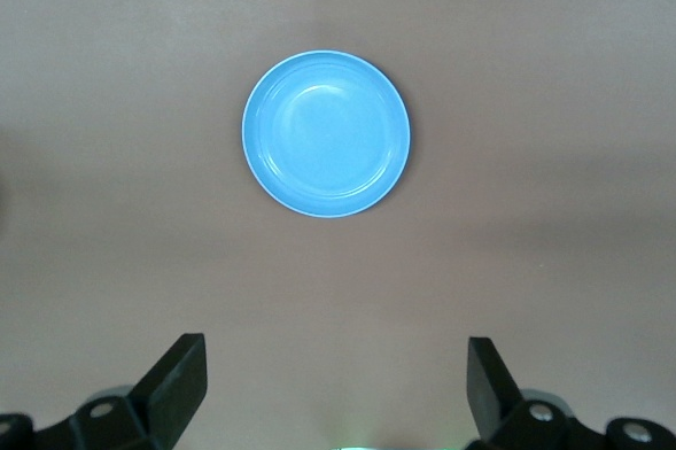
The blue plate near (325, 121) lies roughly 40.1 cm from the fingertips.
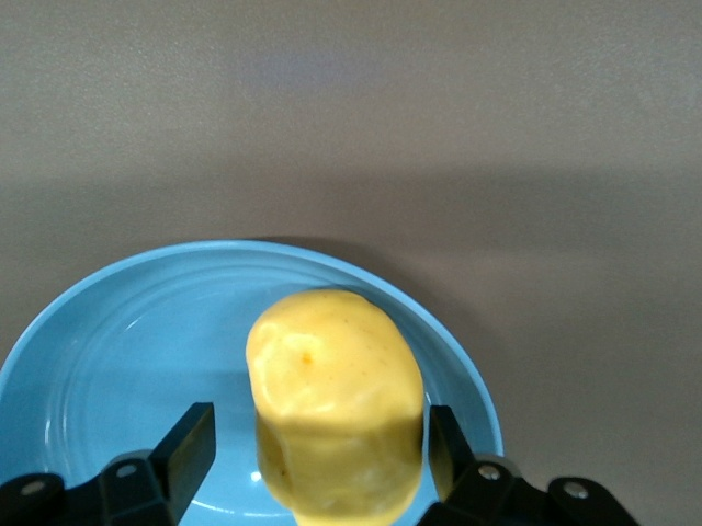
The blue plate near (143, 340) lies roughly 7.9 cm from the fingertips.
